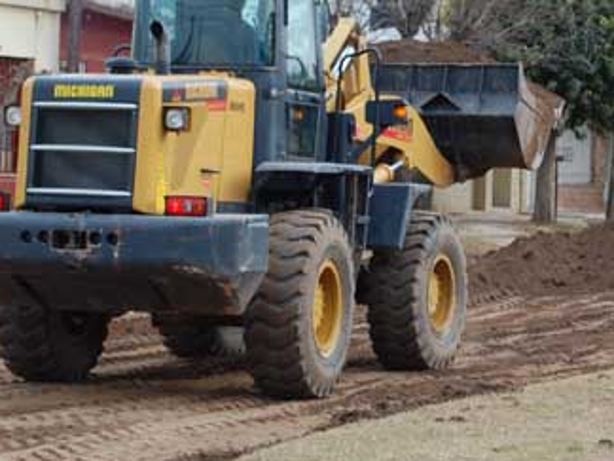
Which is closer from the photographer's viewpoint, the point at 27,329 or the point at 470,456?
the point at 470,456

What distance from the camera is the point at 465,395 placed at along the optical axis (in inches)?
531

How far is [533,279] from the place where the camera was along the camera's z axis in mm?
24114

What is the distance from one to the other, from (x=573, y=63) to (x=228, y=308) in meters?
23.2

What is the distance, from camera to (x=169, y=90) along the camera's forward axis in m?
12.5

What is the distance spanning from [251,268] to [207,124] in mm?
1108

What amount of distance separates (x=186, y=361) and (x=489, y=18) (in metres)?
16.1

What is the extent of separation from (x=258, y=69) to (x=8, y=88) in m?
15.1

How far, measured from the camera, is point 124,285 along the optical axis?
41.1ft

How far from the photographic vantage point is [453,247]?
52.0 feet

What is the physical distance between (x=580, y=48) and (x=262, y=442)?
24.1 m

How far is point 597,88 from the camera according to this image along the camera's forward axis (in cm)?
3513

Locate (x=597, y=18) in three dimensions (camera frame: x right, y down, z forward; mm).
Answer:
(5568, -4067, 34465)

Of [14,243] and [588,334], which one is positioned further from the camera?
[588,334]

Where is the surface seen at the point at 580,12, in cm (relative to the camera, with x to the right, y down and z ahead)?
(521, -415, 3430)

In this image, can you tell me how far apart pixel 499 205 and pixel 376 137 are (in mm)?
30861

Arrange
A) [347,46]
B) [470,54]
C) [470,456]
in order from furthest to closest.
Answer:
1. [470,54]
2. [347,46]
3. [470,456]

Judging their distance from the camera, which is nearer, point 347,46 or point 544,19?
point 347,46

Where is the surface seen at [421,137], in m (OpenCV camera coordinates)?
(1.01, -0.82, 16.04)

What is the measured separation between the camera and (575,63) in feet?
114

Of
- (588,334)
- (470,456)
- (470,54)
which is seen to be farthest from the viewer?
(470,54)

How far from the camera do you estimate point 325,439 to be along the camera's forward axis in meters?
11.0

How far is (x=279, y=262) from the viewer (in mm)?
12841
